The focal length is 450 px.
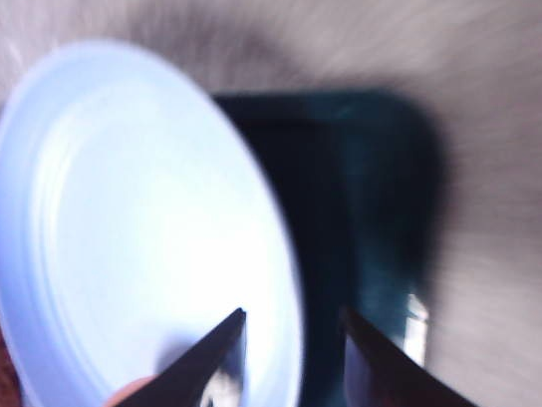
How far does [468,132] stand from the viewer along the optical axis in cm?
13.3

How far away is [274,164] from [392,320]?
0.071m

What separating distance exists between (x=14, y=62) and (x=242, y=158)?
0.672 ft

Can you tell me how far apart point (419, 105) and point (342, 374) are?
10.0 centimetres

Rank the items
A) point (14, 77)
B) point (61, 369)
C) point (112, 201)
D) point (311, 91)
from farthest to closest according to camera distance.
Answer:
point (14, 77) > point (61, 369) > point (112, 201) > point (311, 91)

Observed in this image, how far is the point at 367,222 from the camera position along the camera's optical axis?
15.2cm

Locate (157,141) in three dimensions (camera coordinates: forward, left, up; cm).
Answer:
(19.5, 4.8, 2.6)

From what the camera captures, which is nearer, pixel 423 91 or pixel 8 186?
pixel 423 91

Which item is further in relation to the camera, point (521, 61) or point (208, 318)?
point (208, 318)

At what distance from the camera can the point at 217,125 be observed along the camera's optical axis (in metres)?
0.163

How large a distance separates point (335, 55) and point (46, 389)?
23.3 centimetres

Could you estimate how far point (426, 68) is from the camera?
13.8 centimetres

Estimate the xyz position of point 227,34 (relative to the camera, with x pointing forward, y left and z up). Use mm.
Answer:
(182, 17, 67)

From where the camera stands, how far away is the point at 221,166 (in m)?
0.174

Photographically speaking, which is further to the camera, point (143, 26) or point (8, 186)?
point (8, 186)

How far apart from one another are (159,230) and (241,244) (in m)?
0.053

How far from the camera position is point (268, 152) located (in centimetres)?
17.2

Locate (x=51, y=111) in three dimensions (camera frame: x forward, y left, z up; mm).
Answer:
(215, 101, 43)

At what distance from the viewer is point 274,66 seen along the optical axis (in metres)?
0.170

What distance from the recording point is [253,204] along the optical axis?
6.51 inches

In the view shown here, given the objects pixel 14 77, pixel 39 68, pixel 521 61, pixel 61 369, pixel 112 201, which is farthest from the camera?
pixel 14 77

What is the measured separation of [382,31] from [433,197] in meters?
0.055

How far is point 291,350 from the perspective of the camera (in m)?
0.157
